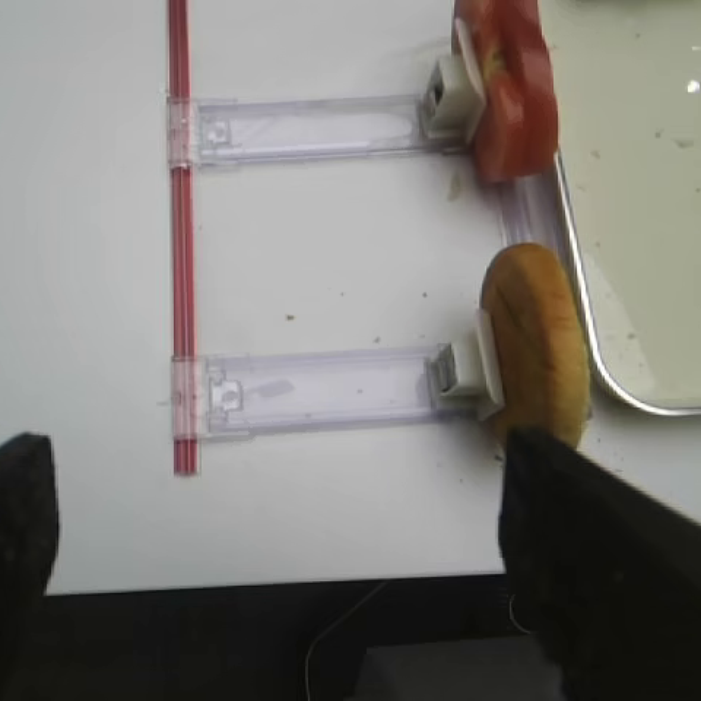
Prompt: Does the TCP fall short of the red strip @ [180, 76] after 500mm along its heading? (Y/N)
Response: N.

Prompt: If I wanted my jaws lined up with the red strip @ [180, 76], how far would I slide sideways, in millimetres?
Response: 49 left

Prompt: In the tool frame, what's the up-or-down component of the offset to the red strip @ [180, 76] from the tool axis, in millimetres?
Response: 49 up

